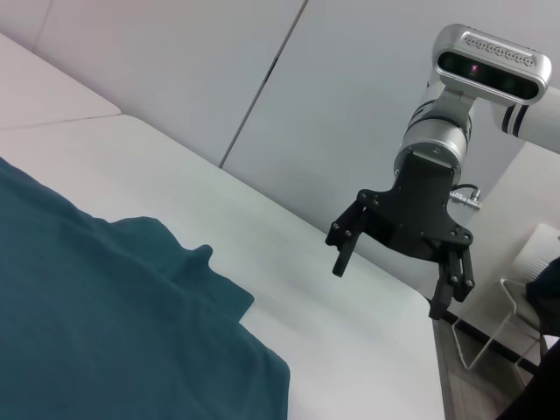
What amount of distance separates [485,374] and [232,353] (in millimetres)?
2118

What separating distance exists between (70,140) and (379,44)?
43.9 cm

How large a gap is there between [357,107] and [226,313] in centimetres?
42.1

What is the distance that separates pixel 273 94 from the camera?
0.820m

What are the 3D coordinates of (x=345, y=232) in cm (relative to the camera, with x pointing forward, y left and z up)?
(45.5, -6.1, -1.7)

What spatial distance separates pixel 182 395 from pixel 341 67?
1.807 ft

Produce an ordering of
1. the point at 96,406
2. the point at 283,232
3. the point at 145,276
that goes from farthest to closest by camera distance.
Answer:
1. the point at 283,232
2. the point at 145,276
3. the point at 96,406

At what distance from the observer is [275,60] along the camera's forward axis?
804 mm

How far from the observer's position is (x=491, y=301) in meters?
2.353

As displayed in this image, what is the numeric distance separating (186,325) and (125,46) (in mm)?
574

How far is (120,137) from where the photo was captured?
2.529ft

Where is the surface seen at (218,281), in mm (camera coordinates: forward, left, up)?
(544, 57, -70)

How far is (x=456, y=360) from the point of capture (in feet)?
7.395

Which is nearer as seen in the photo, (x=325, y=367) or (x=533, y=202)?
(x=325, y=367)

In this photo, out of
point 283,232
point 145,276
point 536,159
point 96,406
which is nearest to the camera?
point 96,406

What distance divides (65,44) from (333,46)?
17.79 inches

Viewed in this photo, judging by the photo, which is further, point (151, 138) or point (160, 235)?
point (151, 138)

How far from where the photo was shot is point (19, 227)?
45.7cm

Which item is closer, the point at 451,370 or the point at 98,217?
the point at 98,217

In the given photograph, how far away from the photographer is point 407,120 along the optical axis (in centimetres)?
78.0

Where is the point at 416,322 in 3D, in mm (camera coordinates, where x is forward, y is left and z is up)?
(733, -195, -150)

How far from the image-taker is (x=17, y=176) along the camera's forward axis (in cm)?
52.9

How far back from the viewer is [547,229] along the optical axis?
7.147 ft
